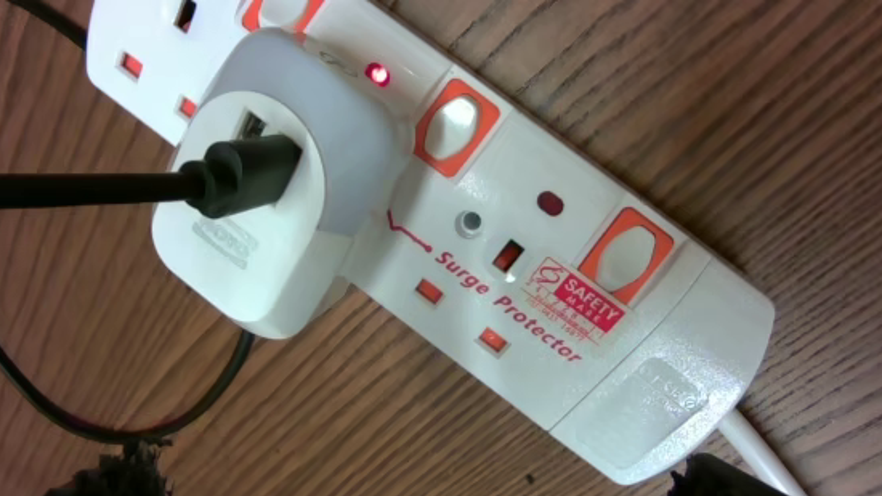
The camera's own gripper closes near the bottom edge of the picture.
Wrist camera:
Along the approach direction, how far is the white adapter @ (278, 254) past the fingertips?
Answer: About 3.3 centimeters.
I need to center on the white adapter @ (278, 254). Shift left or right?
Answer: Pretty sure it's left.
